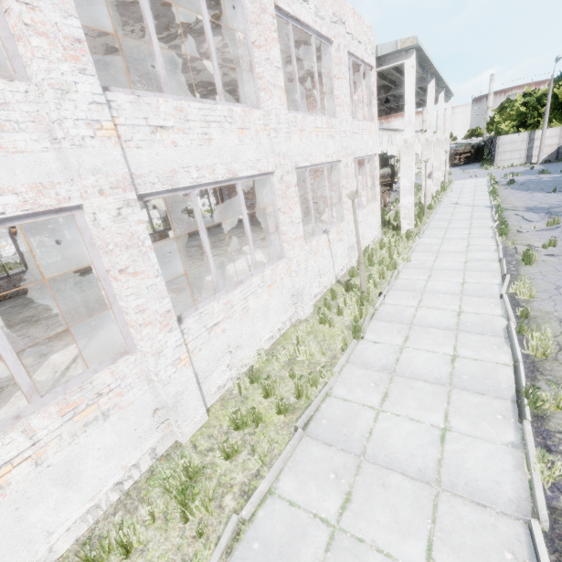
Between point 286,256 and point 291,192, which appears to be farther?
point 286,256

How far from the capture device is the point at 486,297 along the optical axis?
26.3 ft

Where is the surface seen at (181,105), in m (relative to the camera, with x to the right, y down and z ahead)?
(-1.63, -2.86, 4.82)

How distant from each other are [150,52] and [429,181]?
18.0 metres

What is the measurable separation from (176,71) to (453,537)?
14.0m

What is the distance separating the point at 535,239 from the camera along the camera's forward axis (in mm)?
11536

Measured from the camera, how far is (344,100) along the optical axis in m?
9.84

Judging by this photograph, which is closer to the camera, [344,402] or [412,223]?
[344,402]

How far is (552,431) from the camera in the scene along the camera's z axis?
4.21 metres

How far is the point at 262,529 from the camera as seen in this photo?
3.65 meters

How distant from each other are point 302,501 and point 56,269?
1318 cm

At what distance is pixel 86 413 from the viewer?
12.8 ft

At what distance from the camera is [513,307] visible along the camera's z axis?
24.1 feet

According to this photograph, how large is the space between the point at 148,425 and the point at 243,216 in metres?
4.35

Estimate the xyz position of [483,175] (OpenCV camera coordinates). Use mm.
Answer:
(22465, -11609, 32229)

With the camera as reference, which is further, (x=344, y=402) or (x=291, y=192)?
(x=291, y=192)

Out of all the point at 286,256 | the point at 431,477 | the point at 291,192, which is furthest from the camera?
the point at 286,256

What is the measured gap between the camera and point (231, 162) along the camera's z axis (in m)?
5.87

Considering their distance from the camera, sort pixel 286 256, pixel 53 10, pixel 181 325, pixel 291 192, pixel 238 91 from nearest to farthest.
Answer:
1. pixel 53 10
2. pixel 181 325
3. pixel 291 192
4. pixel 286 256
5. pixel 238 91

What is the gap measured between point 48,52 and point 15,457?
14.6ft

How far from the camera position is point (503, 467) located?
3823mm

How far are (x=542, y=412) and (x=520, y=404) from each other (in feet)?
0.89

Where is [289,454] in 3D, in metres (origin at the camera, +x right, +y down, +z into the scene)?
(0.13, 2.68, 4.48)
